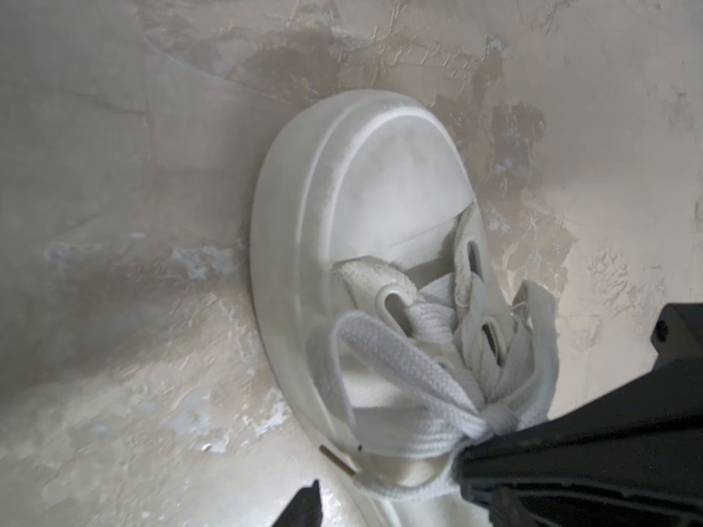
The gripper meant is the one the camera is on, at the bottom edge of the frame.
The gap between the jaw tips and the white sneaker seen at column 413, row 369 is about 36mm.
